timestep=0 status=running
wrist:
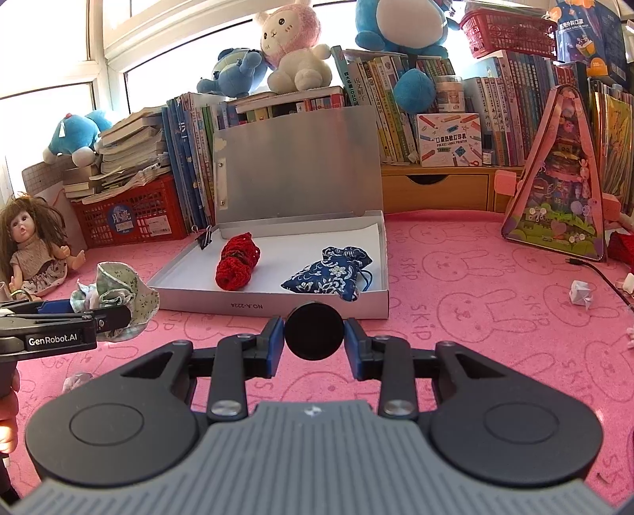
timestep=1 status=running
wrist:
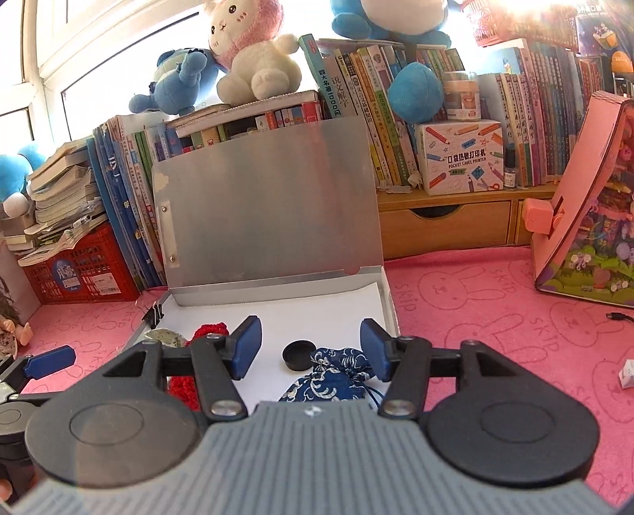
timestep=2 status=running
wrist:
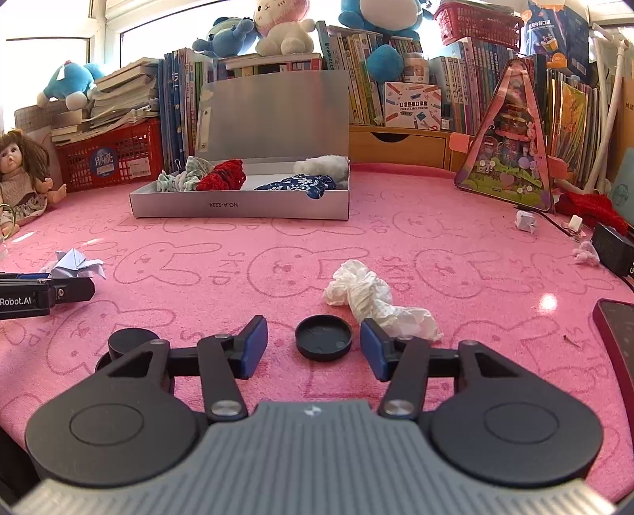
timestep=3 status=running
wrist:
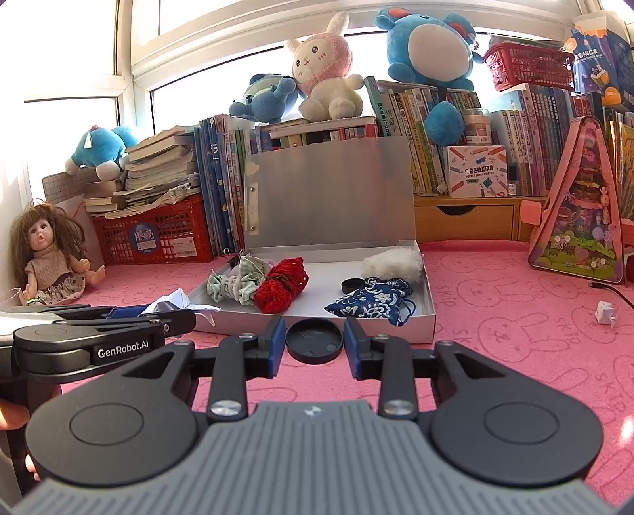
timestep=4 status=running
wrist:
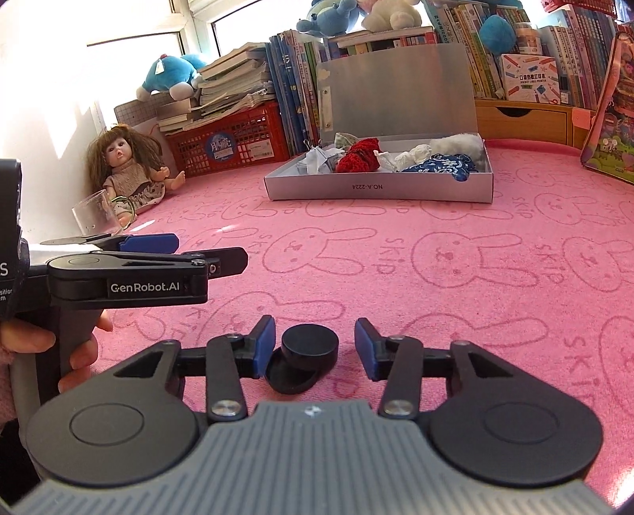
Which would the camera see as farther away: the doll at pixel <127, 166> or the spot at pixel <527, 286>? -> doll at pixel <127, 166>
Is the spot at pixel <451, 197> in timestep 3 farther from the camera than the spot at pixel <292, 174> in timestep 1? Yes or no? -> Yes.
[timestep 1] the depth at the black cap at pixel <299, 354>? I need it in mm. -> 277
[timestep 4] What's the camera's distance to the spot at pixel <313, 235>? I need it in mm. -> 302
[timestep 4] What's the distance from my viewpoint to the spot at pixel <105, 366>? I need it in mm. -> 192
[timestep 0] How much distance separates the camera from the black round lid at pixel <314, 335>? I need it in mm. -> 122
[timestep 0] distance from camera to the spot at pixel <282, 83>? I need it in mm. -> 513
